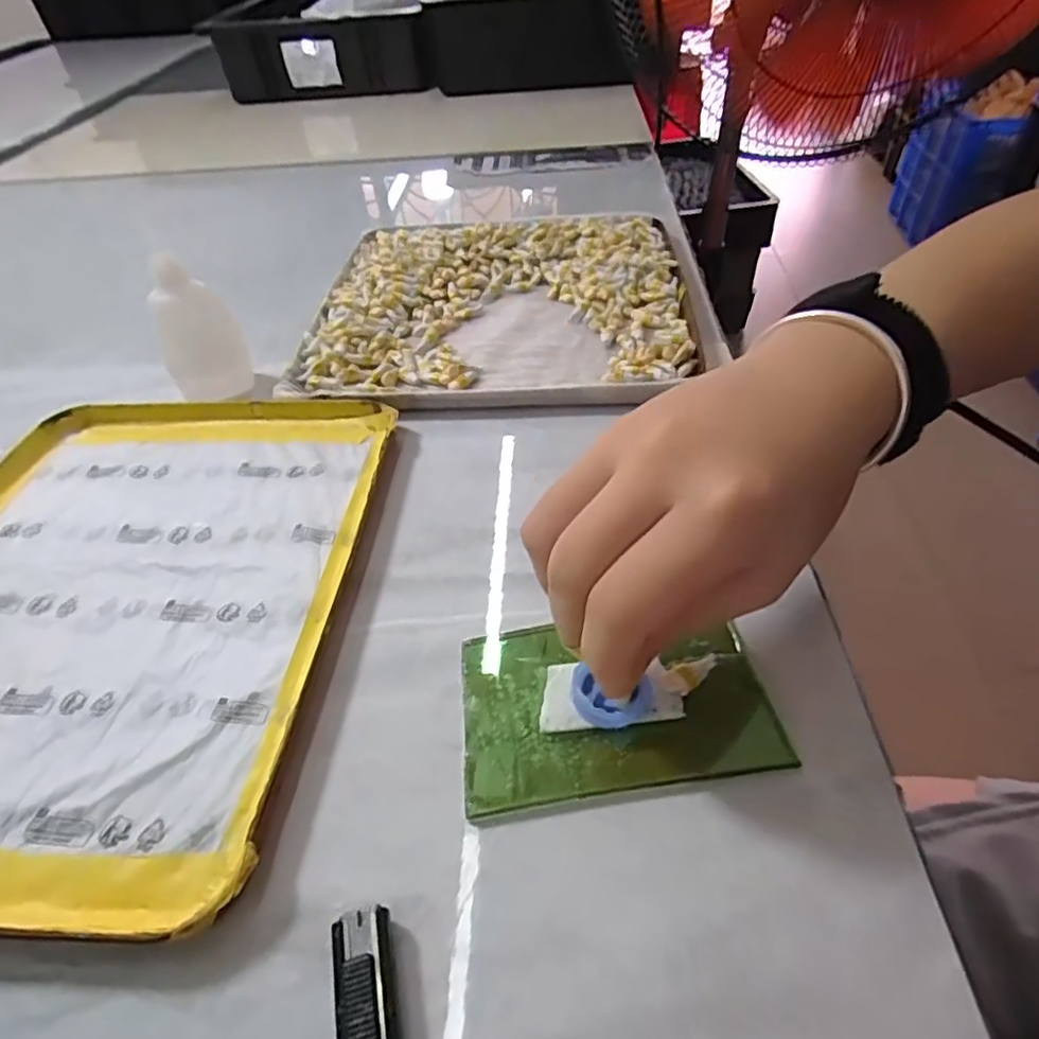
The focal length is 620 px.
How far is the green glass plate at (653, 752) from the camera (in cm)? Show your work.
Edges: (464, 810), (796, 752)
True size: about 11.8 cm
Size in pixels = sqrt((796 - 464)^2 + (810 - 752)^2) = 337 px
Distance = focal length * true size / size in pixels = 620 * 11.8 / 337 = 21.7 cm
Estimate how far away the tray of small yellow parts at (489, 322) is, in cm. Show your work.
Edges: (286, 371), (701, 363)
True size: about 27.6 cm
Size in pixels = sqrt((701 - 286)^2 + (371 - 363)^2) = 415 px
Distance = focal length * true size / size in pixels = 620 * 27.6 / 415 = 41.2 cm
